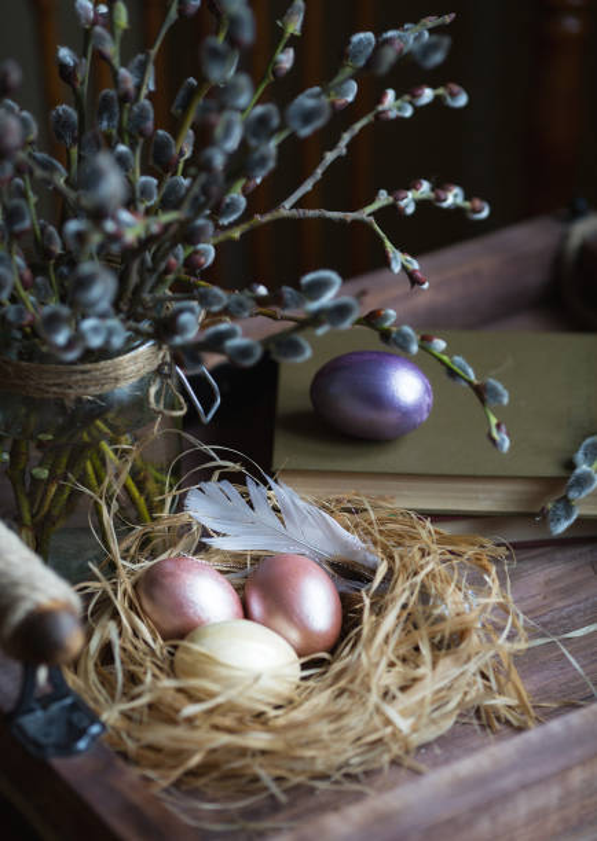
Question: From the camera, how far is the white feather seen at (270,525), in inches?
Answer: About 27.1 inches from the camera.

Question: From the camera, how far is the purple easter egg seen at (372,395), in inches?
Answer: About 29.0 inches from the camera.

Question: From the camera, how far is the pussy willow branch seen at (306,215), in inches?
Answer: About 25.4 inches from the camera.

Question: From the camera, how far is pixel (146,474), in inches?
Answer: About 27.6 inches from the camera.

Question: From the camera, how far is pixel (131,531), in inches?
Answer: About 27.6 inches from the camera.

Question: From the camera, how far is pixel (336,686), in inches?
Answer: About 24.0 inches from the camera.

